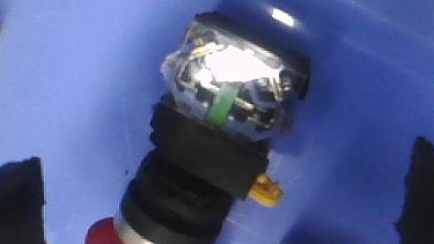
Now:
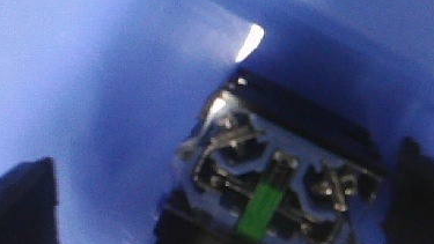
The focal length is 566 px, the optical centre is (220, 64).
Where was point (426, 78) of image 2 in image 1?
[344, 12]
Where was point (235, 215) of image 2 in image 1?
[206, 106]
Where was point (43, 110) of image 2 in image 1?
[69, 47]
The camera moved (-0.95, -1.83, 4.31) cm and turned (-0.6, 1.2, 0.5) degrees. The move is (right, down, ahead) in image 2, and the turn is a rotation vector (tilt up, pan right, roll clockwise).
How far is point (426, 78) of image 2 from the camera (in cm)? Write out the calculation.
In image 1: (344, 12)
Lens distortion: small
Corrected for the turn = (344, 12) rotated by (0.6, -1.2, -0.5) degrees = (331, 5)
Parallax in x = 331 - 426 = -95 px
Pixels from centre = 331 - 220 = 111 px
Depth = (focal length * move right - pixels from centre * move ahead) / parallax = (566 * (-0.95) - 111 * 4.31) / (-95) = (-537.7 - 478.41) / (-95) = -1016.11 / (-95) = 10.7 cm
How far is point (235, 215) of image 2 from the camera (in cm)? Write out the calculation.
In image 1: (206, 106)
Lens distortion: small
Corrected for the turn = (206, 106) rotated by (0.6, -1.2, -0.5) degrees = (194, 100)
Parallax in y = 100 - 215 = -115 px
Pixels from centre = 100 - 64 = 36 px
Depth = (focal length * move down - pixels from centre * move ahead) / parallax = (566 * (-1.83) - 36 * 4.31) / (-115) = (-1035.78 - 155.16) / (-115) = -1190.94 / (-115) = 10.4 cm
